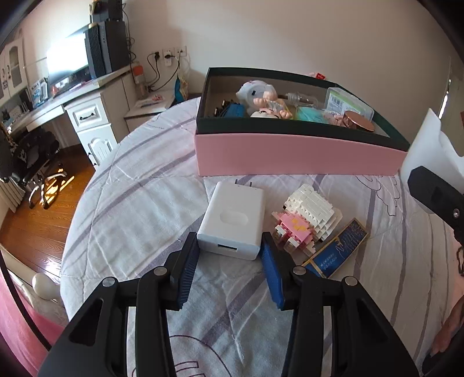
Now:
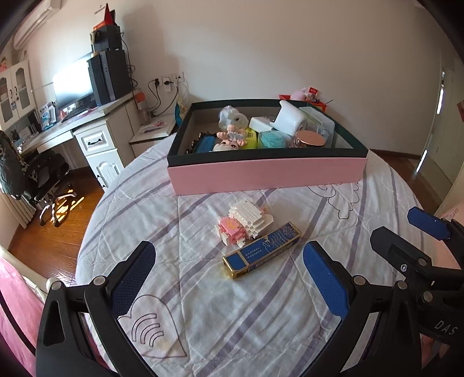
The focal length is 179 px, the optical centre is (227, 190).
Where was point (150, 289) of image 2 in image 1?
[182, 327]
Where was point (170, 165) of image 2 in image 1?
[198, 132]
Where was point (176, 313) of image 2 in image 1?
[229, 358]
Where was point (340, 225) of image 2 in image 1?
[391, 222]
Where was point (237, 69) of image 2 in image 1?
[243, 46]
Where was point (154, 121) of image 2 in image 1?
[151, 96]
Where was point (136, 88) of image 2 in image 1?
[134, 61]
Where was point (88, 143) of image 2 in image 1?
[79, 118]
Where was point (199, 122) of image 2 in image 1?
[216, 90]
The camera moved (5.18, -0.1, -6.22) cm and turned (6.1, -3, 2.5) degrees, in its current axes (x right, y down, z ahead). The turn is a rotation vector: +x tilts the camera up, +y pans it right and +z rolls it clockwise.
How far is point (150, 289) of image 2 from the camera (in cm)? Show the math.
Same point in image 1: (182, 327)
Lens distortion: too large to triangulate
Depth by eye: about 13.6 cm
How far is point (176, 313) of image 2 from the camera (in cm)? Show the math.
Same point in image 1: (229, 358)
Lens distortion: too large to triangulate
Depth by eye: about 12.0 cm
